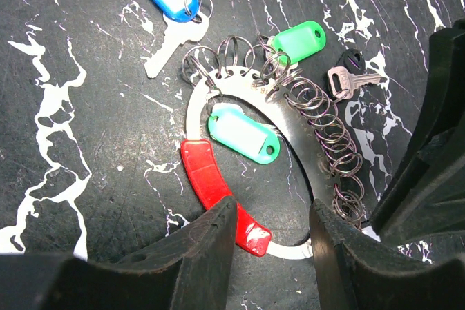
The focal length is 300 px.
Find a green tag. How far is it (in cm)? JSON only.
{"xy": [233, 129], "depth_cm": 18.1}
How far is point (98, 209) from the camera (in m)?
0.149
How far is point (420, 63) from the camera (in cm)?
26.7
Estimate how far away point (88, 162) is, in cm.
14.9
